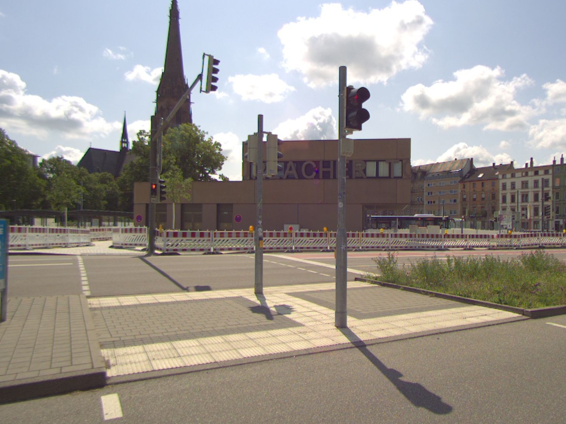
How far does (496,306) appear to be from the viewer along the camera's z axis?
6711 mm

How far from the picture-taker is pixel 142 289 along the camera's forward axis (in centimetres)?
867

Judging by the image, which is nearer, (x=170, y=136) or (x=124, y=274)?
(x=124, y=274)

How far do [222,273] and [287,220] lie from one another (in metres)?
20.6

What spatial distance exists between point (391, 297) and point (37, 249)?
1660cm

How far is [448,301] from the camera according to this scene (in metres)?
7.17

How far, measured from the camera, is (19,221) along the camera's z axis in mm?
19886

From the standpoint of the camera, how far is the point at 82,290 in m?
8.50

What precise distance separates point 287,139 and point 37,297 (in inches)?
1021

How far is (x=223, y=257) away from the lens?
50.2 ft

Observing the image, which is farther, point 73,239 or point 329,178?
point 329,178

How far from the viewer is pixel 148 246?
19918 mm

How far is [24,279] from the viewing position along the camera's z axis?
9791mm

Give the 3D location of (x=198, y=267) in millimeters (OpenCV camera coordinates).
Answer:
(-2374, 1505, 11968)

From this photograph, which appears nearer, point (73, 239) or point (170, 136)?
point (73, 239)

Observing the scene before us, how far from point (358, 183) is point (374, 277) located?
2112 cm

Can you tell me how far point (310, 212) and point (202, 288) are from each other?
22.8 m

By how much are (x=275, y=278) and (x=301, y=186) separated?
857 inches

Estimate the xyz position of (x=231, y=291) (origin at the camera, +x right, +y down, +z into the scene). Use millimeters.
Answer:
(-995, 1506, 8224)

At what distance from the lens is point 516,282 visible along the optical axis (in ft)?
28.0

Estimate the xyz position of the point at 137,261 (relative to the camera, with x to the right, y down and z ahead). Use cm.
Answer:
(-457, 151, 1359)

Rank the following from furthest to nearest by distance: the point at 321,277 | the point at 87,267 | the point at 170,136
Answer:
the point at 170,136, the point at 87,267, the point at 321,277

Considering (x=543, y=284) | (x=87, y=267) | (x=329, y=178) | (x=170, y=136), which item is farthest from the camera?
(x=170, y=136)
